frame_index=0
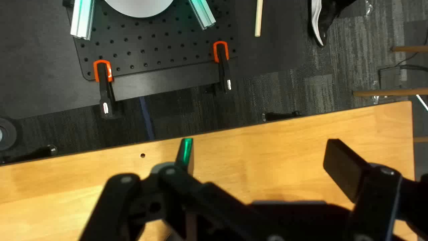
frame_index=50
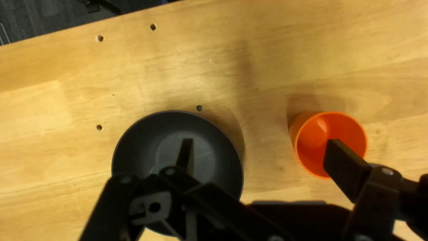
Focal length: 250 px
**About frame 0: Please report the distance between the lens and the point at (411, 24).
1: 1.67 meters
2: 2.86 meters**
1: 1.67 meters

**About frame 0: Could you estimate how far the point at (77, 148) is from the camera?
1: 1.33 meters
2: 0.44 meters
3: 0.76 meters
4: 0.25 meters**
1: 1.33 meters

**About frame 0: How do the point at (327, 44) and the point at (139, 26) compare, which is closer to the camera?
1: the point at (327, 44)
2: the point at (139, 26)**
2: the point at (139, 26)

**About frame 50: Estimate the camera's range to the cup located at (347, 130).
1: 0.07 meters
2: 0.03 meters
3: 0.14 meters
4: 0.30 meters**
4: 0.30 meters

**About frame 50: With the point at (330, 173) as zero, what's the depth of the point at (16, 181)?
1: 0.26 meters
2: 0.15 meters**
1: 0.26 meters

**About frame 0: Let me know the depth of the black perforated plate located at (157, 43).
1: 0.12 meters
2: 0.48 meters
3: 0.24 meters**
2: 0.48 meters

